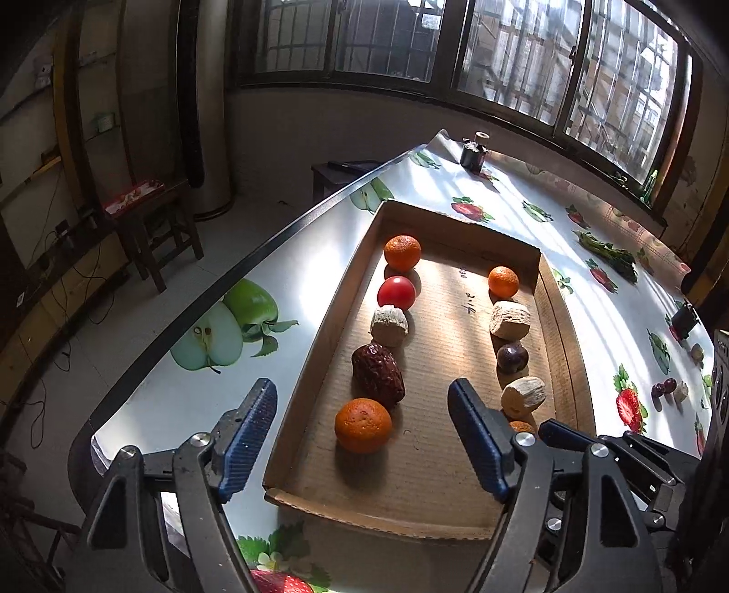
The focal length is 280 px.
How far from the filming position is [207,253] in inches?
54.39

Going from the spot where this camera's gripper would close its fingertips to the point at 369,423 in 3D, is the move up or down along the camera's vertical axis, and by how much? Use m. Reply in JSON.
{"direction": "down", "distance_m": 0.029}

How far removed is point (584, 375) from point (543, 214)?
43.9 centimetres

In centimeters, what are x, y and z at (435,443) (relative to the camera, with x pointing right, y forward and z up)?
(4.7, 16.3, -8.9)

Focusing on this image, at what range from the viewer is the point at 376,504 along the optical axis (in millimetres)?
134

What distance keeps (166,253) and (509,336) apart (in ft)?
5.601

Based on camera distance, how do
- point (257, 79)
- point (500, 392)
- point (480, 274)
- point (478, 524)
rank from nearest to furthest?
point (478, 524) → point (500, 392) → point (480, 274) → point (257, 79)

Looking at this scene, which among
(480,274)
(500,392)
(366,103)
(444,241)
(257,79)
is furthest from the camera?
(257,79)

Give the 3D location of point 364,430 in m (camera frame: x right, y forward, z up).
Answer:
(0.001, 0.144, -0.068)

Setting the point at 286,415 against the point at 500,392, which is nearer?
the point at 286,415

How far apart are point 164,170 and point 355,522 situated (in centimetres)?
191.6

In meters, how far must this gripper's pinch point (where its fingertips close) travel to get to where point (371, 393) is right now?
0.045

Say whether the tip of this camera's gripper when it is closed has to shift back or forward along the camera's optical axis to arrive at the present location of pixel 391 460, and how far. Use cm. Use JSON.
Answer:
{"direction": "forward", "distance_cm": 2.3}

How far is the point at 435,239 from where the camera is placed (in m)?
0.310

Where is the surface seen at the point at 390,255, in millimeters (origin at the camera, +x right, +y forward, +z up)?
(26, 258, 48)

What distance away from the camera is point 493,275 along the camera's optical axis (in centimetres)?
25.9

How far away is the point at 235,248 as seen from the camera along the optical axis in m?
1.444

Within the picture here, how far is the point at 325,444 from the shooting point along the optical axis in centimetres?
15.6

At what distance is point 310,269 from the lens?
0.249 metres

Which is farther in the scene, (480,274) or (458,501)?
(480,274)

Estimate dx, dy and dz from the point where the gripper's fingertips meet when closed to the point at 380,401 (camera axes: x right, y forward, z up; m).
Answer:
(0.011, 0.039, -0.024)

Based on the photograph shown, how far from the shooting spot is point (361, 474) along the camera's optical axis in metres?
0.146

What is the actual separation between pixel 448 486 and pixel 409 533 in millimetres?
58

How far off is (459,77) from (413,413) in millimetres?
1524

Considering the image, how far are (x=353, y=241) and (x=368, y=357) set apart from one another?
157 mm

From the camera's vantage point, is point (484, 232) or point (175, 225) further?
point (175, 225)

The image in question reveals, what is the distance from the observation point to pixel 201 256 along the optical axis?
1355 mm
